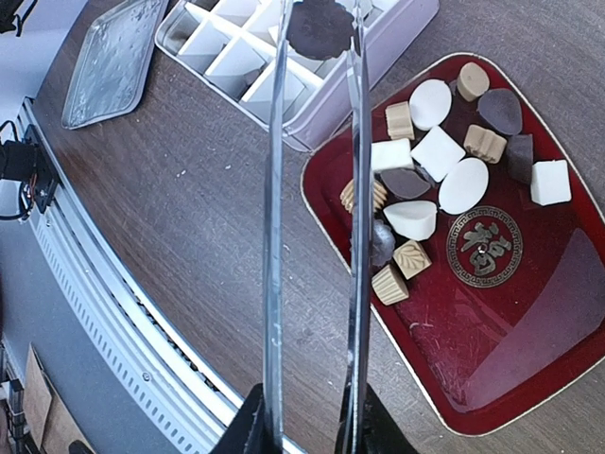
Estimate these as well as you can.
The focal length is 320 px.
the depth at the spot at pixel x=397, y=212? 20 cm
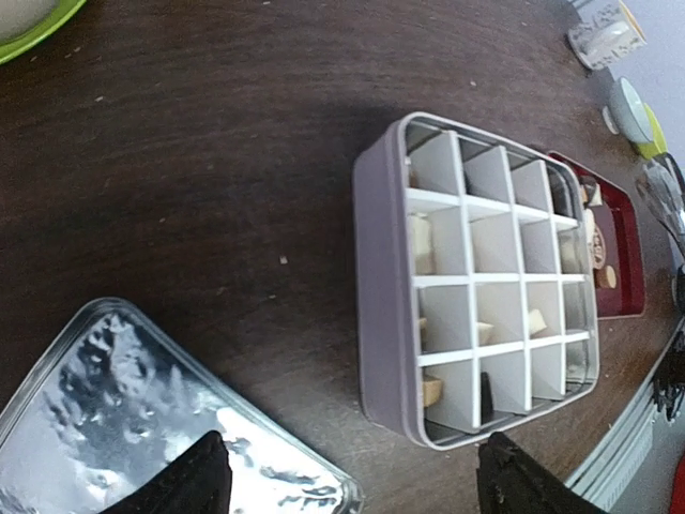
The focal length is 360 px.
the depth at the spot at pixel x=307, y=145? 22 cm
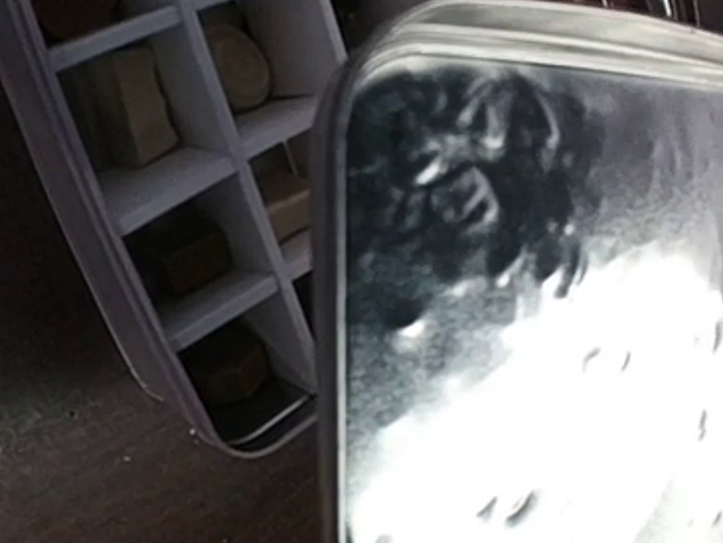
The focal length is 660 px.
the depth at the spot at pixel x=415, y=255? 11 cm
